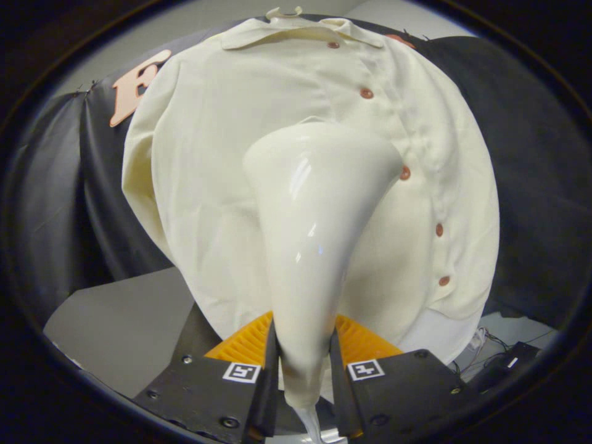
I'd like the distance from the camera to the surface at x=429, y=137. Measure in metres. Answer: approximately 0.165 metres
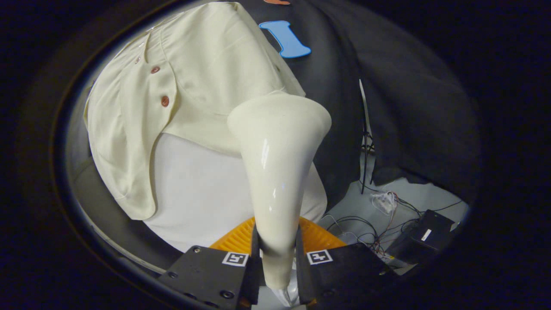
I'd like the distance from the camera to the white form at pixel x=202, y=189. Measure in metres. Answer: approximately 0.164 metres
